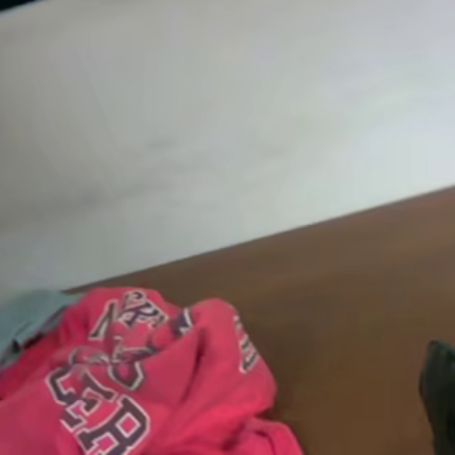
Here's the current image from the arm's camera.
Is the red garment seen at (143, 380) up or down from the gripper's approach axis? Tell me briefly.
The gripper should go down.
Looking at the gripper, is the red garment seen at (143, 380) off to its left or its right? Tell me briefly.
That's left.
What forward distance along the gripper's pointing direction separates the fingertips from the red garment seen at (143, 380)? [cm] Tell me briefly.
14.6 centimetres more.
